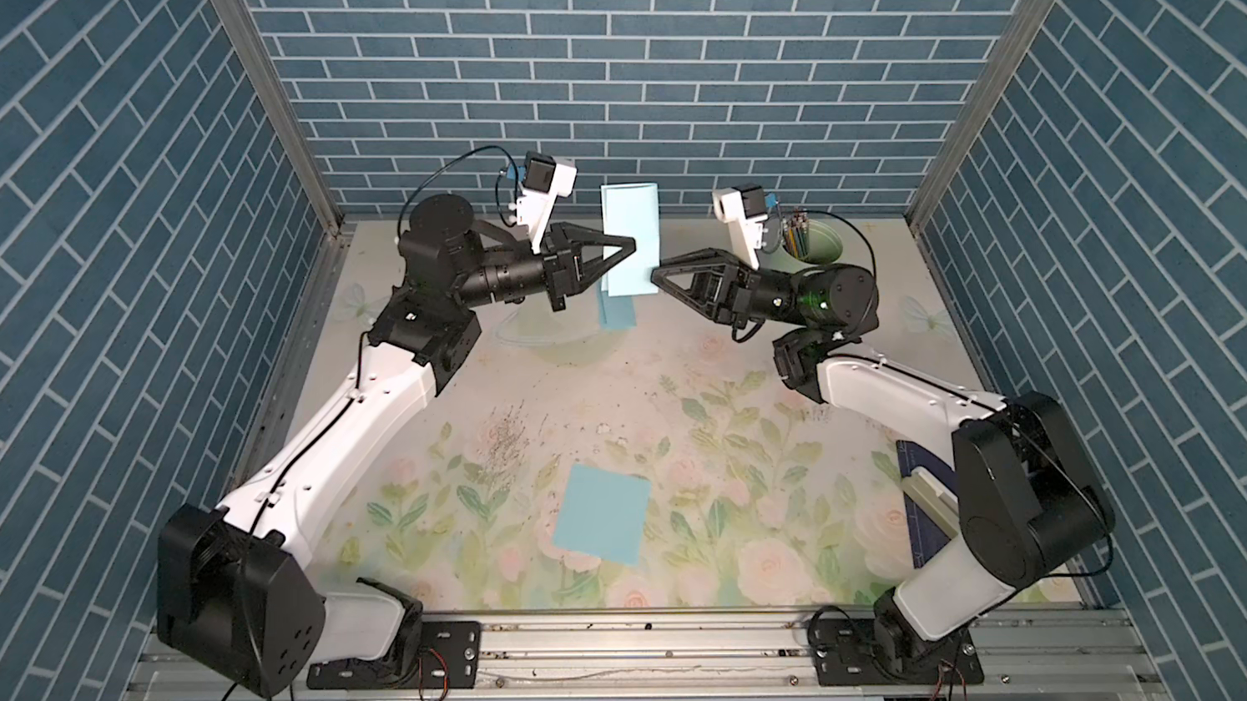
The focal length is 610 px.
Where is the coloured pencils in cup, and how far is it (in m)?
(793, 228), 0.981 m
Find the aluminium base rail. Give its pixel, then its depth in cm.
(1113, 653), 76.4 cm
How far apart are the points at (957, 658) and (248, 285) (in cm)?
112.1
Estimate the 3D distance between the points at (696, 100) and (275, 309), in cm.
81.6
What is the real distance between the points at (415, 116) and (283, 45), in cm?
22.4
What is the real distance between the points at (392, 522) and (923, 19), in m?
1.089
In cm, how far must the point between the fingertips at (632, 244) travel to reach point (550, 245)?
10.0
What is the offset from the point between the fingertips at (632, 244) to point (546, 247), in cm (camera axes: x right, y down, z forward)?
-8.5, 0.5, -6.3
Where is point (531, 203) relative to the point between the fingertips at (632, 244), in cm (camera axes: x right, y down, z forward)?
-10.0, -3.8, -5.4
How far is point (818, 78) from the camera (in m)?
1.029
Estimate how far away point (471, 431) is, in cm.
94.0
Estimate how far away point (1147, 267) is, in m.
0.744
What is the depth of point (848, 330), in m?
0.603
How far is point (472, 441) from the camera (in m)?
0.930
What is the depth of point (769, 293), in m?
0.662
